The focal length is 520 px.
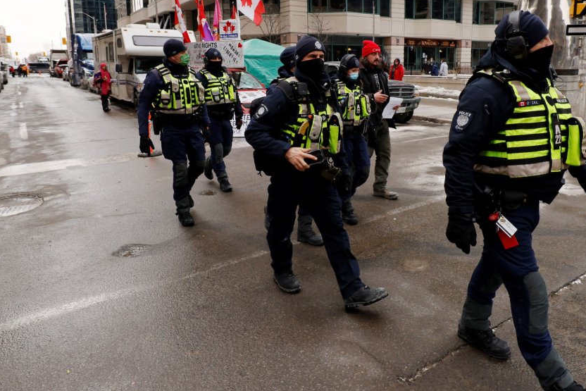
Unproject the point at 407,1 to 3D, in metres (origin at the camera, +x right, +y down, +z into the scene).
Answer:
(10.09, -17.16, 44.89)

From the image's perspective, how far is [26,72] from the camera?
239ft

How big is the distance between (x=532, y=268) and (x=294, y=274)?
2.20 meters

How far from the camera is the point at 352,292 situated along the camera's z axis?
376 centimetres

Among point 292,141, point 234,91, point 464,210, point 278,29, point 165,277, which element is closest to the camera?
point 464,210

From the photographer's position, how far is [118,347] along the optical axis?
3.43 meters

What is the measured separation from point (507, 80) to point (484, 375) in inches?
66.4

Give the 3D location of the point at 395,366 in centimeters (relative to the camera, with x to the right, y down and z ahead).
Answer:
(61, 102, 315)

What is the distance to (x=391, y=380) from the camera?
3018mm

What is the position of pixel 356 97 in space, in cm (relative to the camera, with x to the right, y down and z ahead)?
(68, -107, 558)

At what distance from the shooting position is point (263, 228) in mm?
5846

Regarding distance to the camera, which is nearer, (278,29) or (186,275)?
(186,275)

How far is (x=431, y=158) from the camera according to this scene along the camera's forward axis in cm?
989

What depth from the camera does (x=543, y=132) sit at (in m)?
2.59

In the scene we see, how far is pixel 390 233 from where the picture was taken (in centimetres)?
560

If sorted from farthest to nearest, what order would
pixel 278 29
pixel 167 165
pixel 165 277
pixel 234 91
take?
pixel 278 29 → pixel 167 165 → pixel 234 91 → pixel 165 277

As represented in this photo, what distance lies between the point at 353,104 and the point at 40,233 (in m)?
3.72

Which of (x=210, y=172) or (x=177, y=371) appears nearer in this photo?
(x=177, y=371)

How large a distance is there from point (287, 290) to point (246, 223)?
198cm

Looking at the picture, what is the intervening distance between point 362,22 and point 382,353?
132ft

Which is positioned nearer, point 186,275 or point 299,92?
point 299,92

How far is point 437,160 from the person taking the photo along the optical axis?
9646 millimetres

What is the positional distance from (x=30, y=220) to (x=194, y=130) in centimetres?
226
